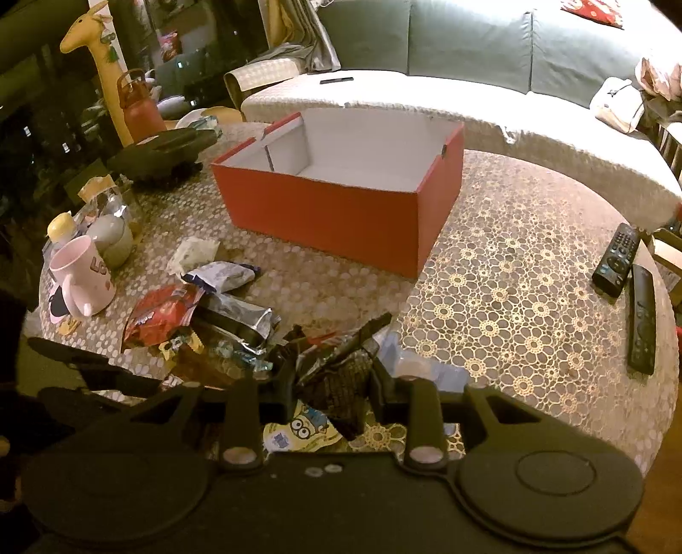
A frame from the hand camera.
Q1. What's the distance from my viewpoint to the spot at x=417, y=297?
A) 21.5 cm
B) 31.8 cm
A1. B

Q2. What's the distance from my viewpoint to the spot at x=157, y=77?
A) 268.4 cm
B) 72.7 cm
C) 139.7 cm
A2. A

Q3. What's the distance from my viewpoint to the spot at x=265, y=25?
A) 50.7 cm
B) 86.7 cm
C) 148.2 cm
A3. C

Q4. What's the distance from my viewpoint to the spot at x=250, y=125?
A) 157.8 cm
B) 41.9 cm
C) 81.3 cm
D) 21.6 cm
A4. C

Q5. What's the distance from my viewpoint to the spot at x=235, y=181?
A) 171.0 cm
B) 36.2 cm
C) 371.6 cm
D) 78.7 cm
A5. B

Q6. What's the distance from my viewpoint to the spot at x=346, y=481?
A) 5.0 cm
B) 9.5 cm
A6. A

